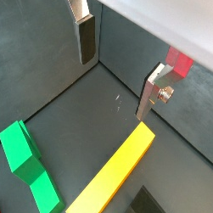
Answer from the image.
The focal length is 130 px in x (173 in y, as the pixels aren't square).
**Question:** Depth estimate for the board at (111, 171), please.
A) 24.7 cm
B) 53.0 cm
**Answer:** A

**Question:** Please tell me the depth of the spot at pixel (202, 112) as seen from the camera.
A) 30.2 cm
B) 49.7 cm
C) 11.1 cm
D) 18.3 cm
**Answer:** A

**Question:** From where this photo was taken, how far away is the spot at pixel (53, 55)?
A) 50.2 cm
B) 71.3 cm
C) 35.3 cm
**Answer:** C

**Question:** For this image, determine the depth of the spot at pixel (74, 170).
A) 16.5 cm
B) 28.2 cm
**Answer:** B

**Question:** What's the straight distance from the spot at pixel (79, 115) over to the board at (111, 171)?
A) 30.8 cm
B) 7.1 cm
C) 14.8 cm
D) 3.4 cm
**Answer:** C

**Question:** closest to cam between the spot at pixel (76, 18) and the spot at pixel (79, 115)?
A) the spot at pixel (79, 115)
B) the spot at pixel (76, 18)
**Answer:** B

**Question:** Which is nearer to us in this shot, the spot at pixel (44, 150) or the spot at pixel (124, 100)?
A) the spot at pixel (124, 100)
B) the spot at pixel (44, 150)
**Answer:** B

